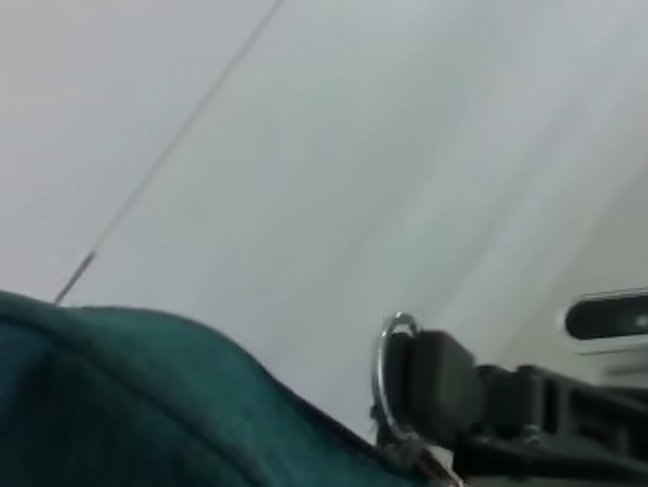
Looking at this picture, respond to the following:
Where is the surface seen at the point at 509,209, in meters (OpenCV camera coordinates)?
(0.209, -0.039, 1.275)

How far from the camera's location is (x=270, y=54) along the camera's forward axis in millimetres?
693

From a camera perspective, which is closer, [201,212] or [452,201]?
[201,212]

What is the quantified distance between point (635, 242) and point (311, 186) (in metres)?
0.95

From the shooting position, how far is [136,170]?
0.65 metres

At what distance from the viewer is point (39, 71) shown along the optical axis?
54.4cm

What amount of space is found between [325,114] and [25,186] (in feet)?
0.88

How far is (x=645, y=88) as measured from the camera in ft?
4.65

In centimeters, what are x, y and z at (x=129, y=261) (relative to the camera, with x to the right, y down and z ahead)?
(-12.1, 1.1, 70.2)

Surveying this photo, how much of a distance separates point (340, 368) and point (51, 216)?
56.6cm

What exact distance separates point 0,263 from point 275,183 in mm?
239

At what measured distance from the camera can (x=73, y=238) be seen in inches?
25.31

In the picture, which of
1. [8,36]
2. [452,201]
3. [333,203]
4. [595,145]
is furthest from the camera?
[595,145]

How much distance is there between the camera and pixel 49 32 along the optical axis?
534 mm

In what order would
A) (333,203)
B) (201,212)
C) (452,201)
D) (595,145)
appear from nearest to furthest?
(201,212), (333,203), (452,201), (595,145)

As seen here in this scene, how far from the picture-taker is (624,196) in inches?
65.99

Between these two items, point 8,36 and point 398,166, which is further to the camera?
point 398,166

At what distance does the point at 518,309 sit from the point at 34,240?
1076 millimetres

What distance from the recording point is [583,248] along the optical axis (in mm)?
1676

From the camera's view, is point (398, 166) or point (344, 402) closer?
point (398, 166)

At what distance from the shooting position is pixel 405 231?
1.05 metres

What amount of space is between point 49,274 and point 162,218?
0.09 m

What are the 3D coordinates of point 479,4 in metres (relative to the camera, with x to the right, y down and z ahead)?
(0.121, -0.185, 0.884)
